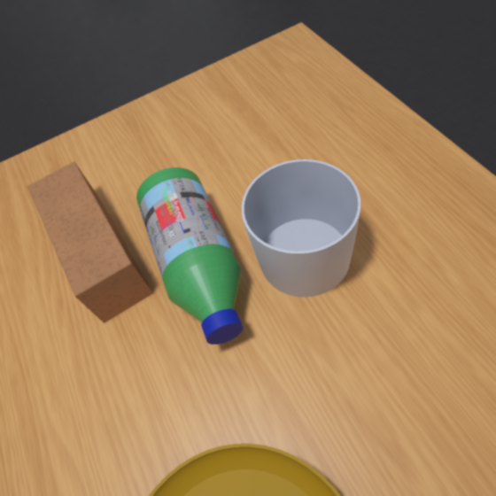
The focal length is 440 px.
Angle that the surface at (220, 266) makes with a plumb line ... 44°
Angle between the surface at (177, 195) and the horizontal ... 13°
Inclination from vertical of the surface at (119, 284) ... 0°
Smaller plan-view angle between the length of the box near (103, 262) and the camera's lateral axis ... 58°
